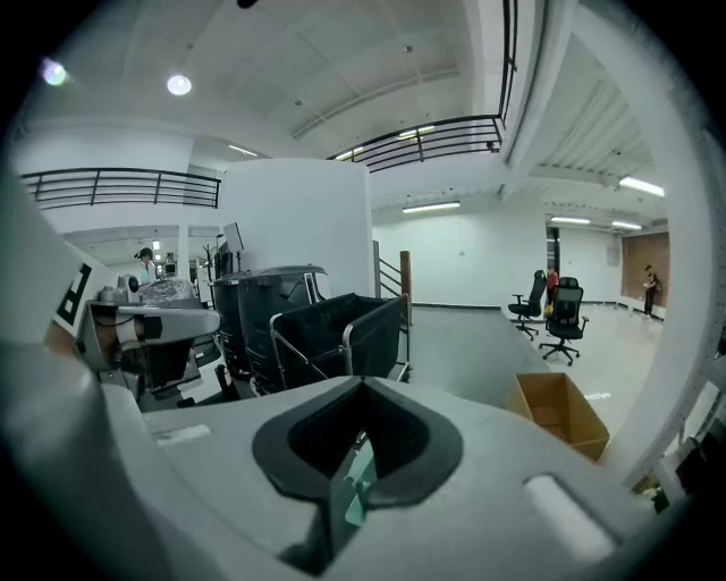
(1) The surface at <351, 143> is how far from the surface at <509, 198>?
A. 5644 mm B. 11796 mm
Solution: A. 5644 mm
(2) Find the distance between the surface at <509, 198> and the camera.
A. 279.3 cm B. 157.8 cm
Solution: A. 279.3 cm
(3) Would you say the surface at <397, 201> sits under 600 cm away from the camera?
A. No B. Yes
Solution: B. Yes
